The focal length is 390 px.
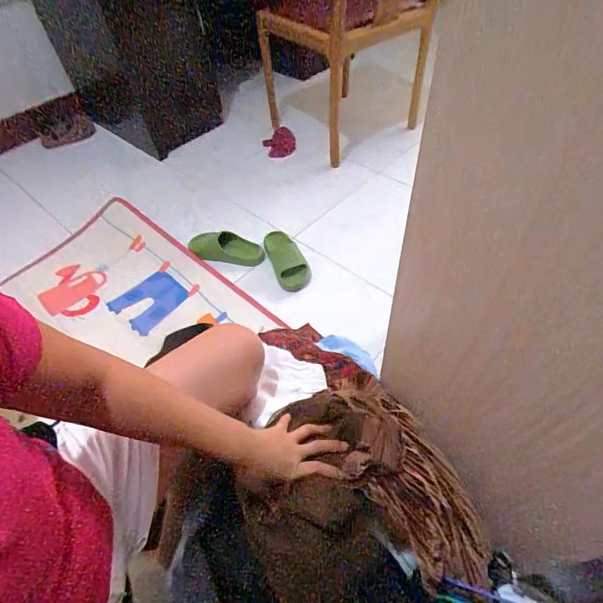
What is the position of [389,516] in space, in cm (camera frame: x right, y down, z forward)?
(12.2, 30.0, 54.3)

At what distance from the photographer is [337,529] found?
1.829 ft

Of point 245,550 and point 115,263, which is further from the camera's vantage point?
point 115,263

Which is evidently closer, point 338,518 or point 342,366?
point 338,518

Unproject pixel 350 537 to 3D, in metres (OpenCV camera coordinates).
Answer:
(0.070, 0.337, 0.556)

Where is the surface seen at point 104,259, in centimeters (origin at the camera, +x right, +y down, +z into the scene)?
(-64.3, -13.8, 127.6)

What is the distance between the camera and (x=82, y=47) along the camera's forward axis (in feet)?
2.229

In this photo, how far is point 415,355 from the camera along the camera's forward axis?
58.7 cm

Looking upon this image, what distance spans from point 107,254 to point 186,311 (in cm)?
38.8

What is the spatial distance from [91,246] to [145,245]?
0.192 m

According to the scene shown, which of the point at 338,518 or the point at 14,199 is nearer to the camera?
the point at 338,518

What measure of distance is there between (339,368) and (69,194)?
1.242m

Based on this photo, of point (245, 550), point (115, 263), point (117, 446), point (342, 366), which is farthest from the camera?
point (115, 263)

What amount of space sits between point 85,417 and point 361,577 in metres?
0.433

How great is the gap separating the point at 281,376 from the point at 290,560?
0.284m

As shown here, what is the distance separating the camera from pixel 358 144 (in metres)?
1.404

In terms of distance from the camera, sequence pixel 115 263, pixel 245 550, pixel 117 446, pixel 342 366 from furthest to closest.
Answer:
1. pixel 115 263
2. pixel 342 366
3. pixel 245 550
4. pixel 117 446

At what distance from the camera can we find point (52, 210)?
1381 millimetres

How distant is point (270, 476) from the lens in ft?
1.790

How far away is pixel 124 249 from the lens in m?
1.288

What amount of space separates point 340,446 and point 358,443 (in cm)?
2.8

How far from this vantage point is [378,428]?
0.589m

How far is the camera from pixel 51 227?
1352mm
